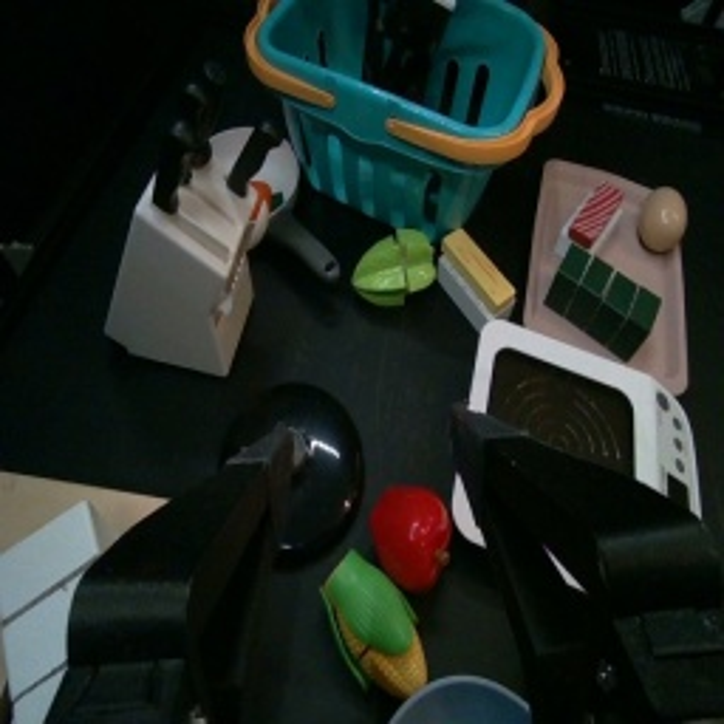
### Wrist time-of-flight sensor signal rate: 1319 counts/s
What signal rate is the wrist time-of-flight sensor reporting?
The wrist time-of-flight sensor is reporting a signal rate of 1319 counts/s.

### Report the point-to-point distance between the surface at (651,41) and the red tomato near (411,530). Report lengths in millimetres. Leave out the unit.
681

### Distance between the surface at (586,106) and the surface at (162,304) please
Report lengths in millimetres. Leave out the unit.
551

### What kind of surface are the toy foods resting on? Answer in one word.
Table

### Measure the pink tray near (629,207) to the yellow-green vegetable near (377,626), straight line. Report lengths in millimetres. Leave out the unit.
445

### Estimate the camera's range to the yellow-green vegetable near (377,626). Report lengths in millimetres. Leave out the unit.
266

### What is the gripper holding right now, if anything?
The gripper's jaws are open and it does not appear to be holding anything.

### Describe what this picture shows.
Two black gripper jaws reach over a dark surface with toy kitchen items, including a teal basket with orange handles, a knife block, a toy stove, a pink tray, a corn cob and a red fruit or vegetable.

